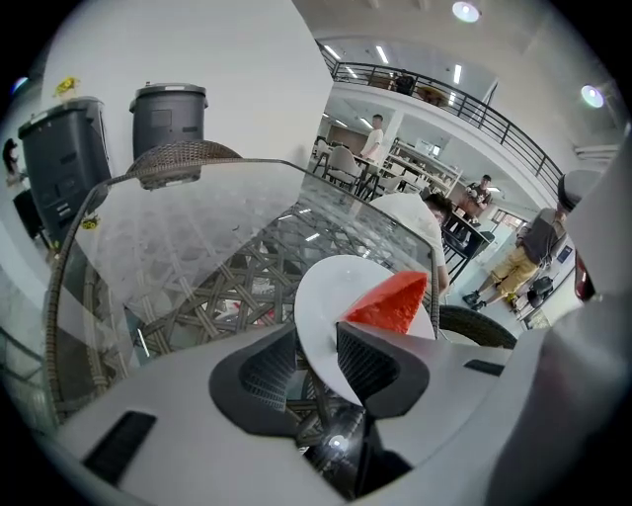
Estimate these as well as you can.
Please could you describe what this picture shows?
A wide-angle view shows a gripper with dark jaws over a glass-topped table holding a white plate with a red wedge on it, while people stand and sit in a large bright room with an upper balcony behind.

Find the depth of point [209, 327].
About 8.8 cm

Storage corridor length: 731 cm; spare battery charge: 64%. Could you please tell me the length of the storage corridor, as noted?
731 cm

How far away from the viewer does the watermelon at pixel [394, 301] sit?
About 10.7 cm

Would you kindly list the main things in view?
In view are a gripper, a glass-topped woven table, a white plate, a red wedge-shaped item, dark bins, chairs, several people and a balcony railing.

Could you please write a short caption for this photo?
A gripper reaches towards a red wedge on a white plate at a glass-topped table.

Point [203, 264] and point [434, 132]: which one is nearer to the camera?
Point [203, 264]

